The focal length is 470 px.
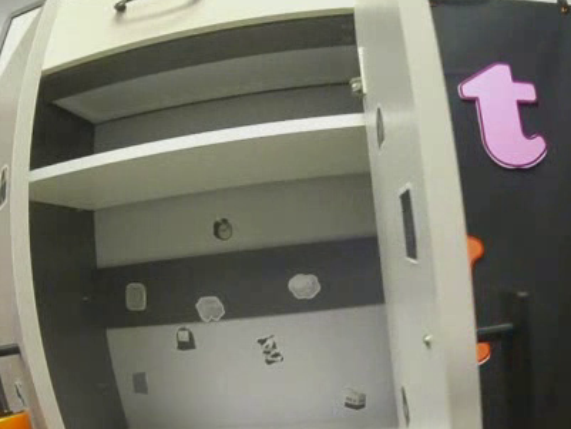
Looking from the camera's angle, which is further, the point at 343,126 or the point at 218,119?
the point at 218,119

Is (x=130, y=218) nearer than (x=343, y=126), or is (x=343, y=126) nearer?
(x=343, y=126)

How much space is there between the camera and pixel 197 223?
1.498ft

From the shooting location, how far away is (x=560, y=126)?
0.514 m

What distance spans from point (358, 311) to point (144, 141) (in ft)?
0.987

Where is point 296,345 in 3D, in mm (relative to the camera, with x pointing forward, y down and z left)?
(431, 145, -9)

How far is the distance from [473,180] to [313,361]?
0.994ft

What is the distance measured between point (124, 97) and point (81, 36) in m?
0.110

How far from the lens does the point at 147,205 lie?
0.464 metres

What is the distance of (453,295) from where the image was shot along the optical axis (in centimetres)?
10.7

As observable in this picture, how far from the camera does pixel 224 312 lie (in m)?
0.442

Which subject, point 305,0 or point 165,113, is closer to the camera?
point 305,0

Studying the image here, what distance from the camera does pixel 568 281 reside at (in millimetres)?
479

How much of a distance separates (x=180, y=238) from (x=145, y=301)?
81 mm

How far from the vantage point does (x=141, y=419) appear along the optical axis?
438mm

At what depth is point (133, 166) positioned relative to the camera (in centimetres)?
31.7

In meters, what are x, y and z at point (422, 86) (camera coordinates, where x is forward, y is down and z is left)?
(0.115, -0.040, -0.035)

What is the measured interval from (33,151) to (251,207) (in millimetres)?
222

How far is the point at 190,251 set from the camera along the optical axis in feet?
1.488

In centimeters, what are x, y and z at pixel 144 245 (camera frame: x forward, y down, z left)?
(45.9, 3.3, 14.7)

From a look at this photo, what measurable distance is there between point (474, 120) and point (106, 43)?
42.9 cm
